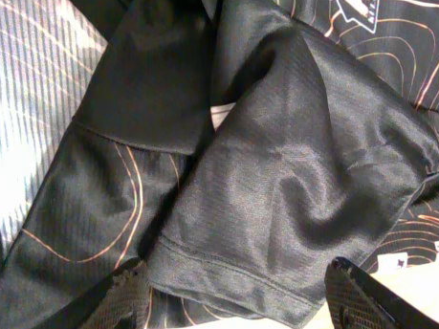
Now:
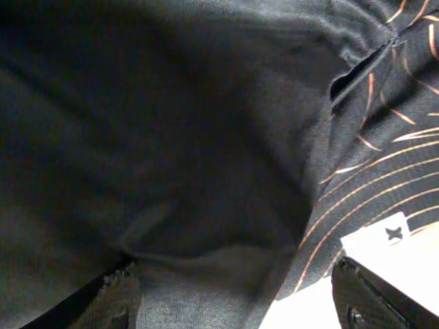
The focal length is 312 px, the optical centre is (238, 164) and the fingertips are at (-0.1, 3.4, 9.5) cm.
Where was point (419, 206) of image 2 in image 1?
[413, 253]
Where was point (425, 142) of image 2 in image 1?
[425, 222]
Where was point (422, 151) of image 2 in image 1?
[422, 226]
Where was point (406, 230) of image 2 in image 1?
[405, 263]
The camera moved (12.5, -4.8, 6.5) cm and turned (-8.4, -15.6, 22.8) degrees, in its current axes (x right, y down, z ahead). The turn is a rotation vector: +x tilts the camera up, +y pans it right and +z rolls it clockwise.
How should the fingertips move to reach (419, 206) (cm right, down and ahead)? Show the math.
Match in image 1: (413, 253)
Lens distortion: small
With the camera's turn undone = (413, 253) rotated by (8.4, 15.6, -22.8) degrees = (561, 112)
Shift in x = 561 − 419 = 142 px
Pixels from centre = 561 − 238 = 323 px
Depth = (focal length × move right − pixels from centre × move ahead) / shift = (312 × 12.5 − 323 × 6.5) / 142 = (3900 − 2099.5) / 142 = 1800.5 / 142 = 12.7 cm
Right of the camera = (x − centre x) × depth / focal length = (419 − 238) × 12.7 / 312 = 7.4 cm
Down from the camera = (y − centre y) × depth / focal length = (206 − 164) × 12.7 / 312 = 1.7 cm
Offset = (right, down, depth) − fingertips = (7.4, 1.7, 12.7) − (-0.1, 3.4, 9.5) = (7.5, -1.7, 3.2) cm
Is that point where the fingertips would close? no
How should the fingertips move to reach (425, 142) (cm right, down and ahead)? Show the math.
Match in image 1: (425, 222)
Lens distortion: small
With the camera's turn undone = (425, 222) rotated by (8.4, 15.6, -22.8) degrees = (566, 70)
Shift in x = 566 − 425 = 141 px
Pixels from centre = 566 − 238 = 328 px
Depth = (focal length × move right − pixels from centre × move ahead) / shift = (312 × 12.5 − 328 × 6.5) / 141 = (3900 − 2132) / 141 = 1768 / 141 = 12.5 cm
Right of the camera = (x − centre x) × depth / focal length = (425 − 238) × 12.5 / 312 = 7.5 cm
Down from the camera = (y − centre y) × depth / focal length = (142 − 164) × 12.5 / 312 = -0.9 cm
Offset = (right, down, depth) − fingertips = (7.5, -0.9, 12.5) − (-0.1, 3.4, 9.5) = (7.6, -4.3, 3.0) cm
Is that point where the fingertips would close? no
